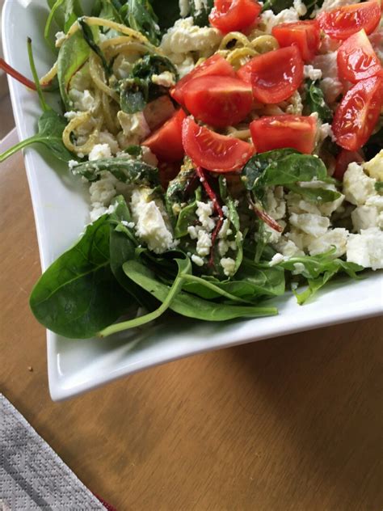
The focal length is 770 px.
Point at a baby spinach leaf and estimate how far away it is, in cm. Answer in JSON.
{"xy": [190, 300], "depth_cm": 36.1}
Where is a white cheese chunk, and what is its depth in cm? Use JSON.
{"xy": [358, 184], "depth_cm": 38.1}
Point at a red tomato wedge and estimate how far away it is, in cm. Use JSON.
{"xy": [214, 148], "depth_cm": 38.2}
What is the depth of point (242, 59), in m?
0.411
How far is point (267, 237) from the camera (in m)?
0.373
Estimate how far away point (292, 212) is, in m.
0.388
